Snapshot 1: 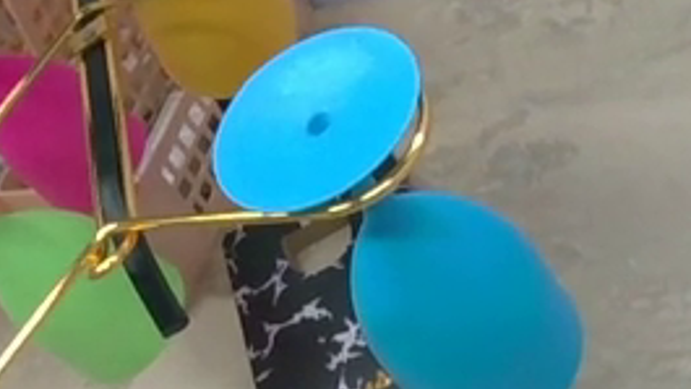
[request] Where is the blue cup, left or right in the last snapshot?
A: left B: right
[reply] B
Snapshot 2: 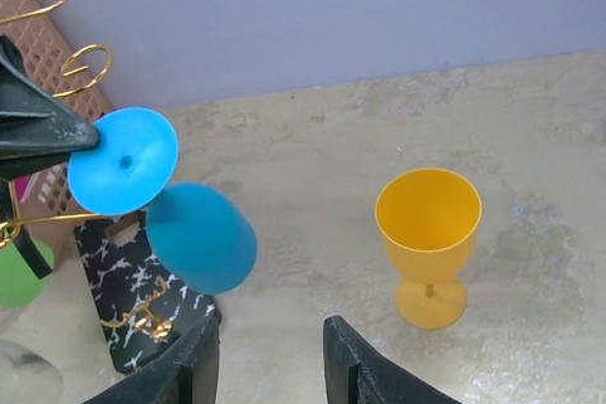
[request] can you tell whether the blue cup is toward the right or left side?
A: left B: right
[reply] A
